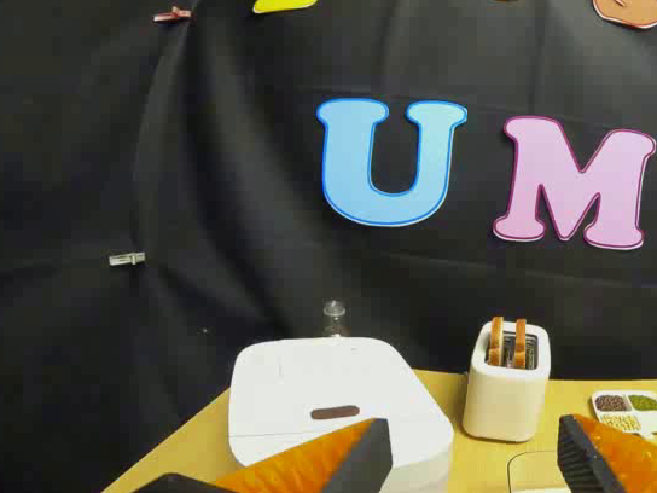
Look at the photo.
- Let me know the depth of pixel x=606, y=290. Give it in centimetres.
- 64.3 centimetres.
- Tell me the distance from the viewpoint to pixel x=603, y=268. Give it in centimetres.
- 64.3 centimetres.
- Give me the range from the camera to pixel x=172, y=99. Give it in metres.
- 0.904 metres.
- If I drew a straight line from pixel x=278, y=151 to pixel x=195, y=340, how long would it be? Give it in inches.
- 22.4 inches.
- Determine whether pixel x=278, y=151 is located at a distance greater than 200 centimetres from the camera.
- No.
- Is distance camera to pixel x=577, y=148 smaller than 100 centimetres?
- Yes.
